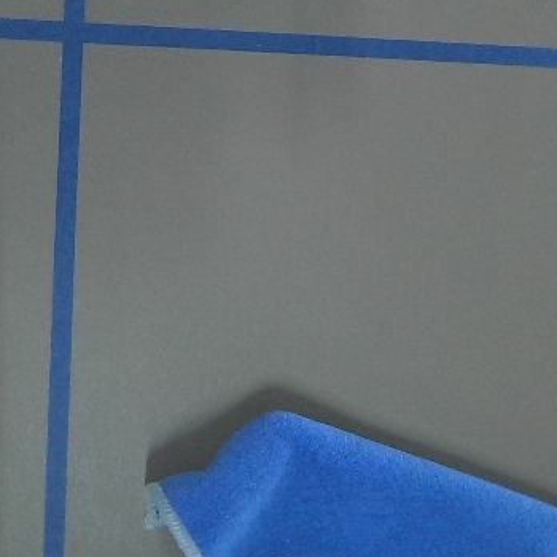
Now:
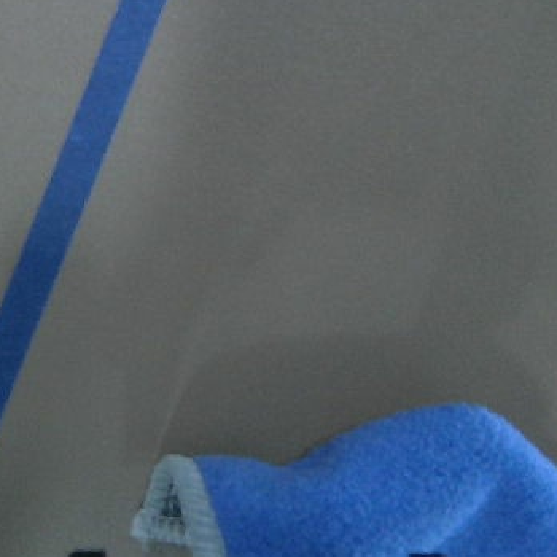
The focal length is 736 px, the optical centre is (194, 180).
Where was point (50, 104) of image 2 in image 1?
[37, 342]
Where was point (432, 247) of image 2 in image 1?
[238, 340]
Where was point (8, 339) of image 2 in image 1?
[56, 458]
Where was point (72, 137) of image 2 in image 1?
[52, 353]
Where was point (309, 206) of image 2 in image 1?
[174, 343]
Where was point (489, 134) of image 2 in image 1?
[244, 279]
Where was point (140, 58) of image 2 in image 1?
[71, 306]
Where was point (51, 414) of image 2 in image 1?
[89, 485]
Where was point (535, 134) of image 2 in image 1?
[266, 271]
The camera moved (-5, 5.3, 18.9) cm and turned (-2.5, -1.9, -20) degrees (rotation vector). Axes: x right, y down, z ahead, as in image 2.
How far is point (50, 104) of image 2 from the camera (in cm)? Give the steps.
Same point in image 1: (37, 342)
Lens distortion: small
Corrected for the turn = (37, 342) rotated by (2.5, 1.9, 20) degrees = (23, 250)
Parallax in y = 250 - 104 = 146 px
Pixels from centre = 250 - 180 = 70 px
Depth = (focal length * move down - pixels from centre * move ahead) / parallax = (736 * 5.3 - 70 * 18.9) / 146 = (3900.8 - 1323) / 146 = 2577.8 / 146 = 17.7 cm
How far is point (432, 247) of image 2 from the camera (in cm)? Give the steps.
Same point in image 1: (238, 340)
Lens distortion: small
Corrected for the turn = (238, 340) rotated by (2.5, 1.9, 20) degrees = (210, 317)
Parallax in x = 210 - 432 = -222 px
Pixels from centre = 210 - 194 = 16 px
Depth = (focal length * move right - pixels from centre * move ahead) / parallax = (736 * (-5) - 16 * 18.9) / (-222) = (-3680 - 302.4) / (-222) = -3982.4 / (-222) = 17.9 cm
